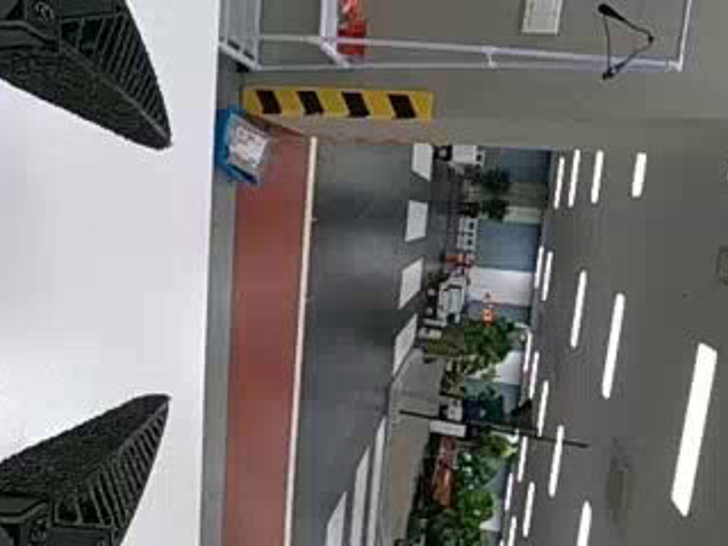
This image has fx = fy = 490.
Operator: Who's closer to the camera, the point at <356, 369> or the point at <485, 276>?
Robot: The point at <356, 369>
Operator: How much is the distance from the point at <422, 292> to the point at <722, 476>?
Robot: Approximately 6.05 meters
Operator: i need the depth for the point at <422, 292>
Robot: Approximately 8.99 meters
